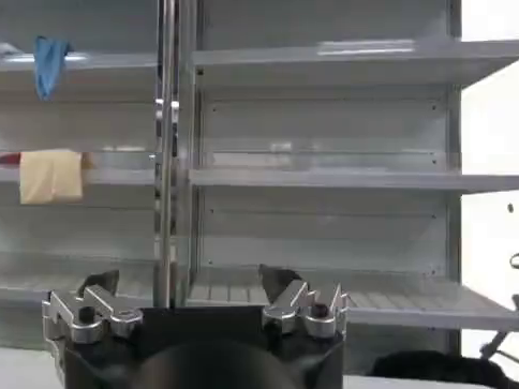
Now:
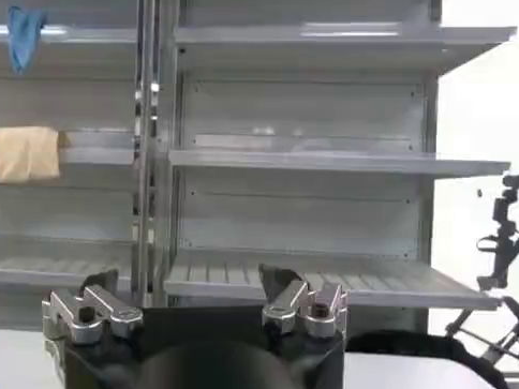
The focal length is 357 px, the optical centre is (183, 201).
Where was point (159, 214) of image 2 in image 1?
[180, 232]
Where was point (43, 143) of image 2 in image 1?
[67, 165]
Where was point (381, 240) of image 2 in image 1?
[406, 257]
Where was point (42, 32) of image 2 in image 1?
[66, 60]
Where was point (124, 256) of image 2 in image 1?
[146, 274]
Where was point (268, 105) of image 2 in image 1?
[286, 123]
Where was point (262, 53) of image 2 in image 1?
[278, 72]
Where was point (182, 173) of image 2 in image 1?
[202, 191]
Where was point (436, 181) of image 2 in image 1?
[463, 196]
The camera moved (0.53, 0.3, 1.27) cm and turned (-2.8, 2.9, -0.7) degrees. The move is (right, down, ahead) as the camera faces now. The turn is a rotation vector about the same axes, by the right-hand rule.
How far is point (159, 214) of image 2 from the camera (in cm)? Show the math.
Match in image 1: (180, 232)
Lens distortion: small
Corrected for the turn = (180, 232) rotated by (2.8, -2.9, 0.7) degrees = (162, 214)
Disparity in x = 162 − 159 = 3 px, too small to triangulate
Depth by eye ≈ 93.9 cm
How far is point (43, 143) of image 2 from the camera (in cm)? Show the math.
Match in image 1: (67, 165)
Lens distortion: small
Corrected for the turn = (67, 165) rotated by (2.8, -2.9, 0.7) degrees = (46, 145)
Disparity in x = 46 − 43 = 3 px, too small to triangulate
Depth by eye ≈ 100.4 cm
